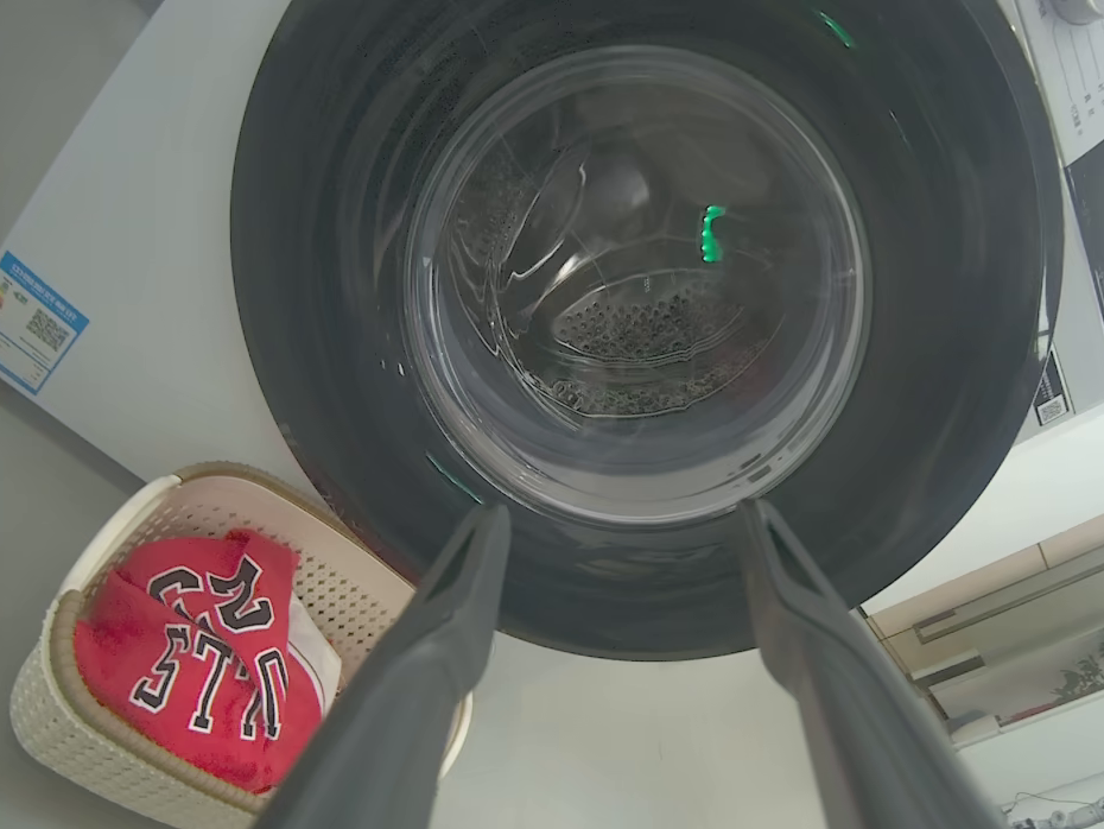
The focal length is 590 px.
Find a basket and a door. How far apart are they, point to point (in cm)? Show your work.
Basket: at (64, 725), depth ≈ 27.6 cm
Door: at (328, 298), depth ≈ 35.7 cm
Offset in the image plane ≈ 24.4 cm
Depth offset = 35.7 - 27.6 = 8.1 cm
Total distance = sqrt(offset in the image plane^2 + depth offset^2) = sqrt(24.4^2 + 8.1^2) = 25.7 cm
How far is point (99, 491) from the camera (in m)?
0.454
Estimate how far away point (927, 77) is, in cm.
30.1
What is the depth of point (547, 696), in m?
0.798
